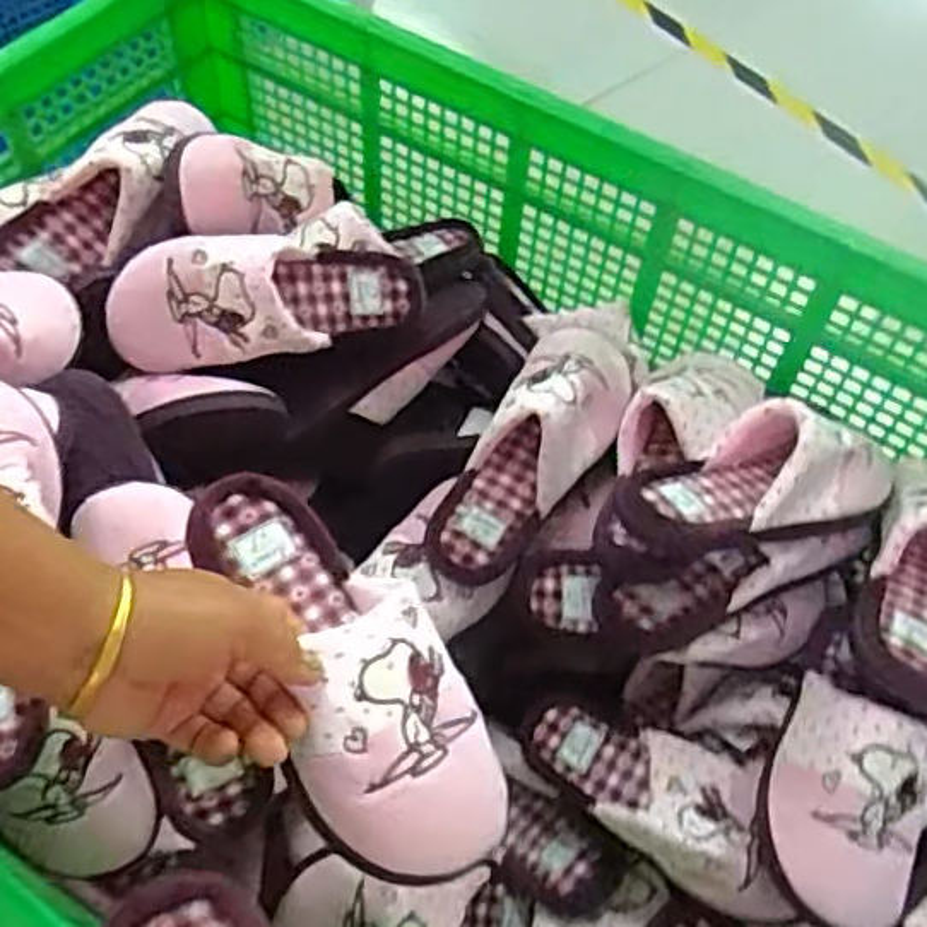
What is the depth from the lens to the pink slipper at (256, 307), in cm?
75.8
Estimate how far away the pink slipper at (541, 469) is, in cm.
78.6
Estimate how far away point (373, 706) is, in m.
0.483
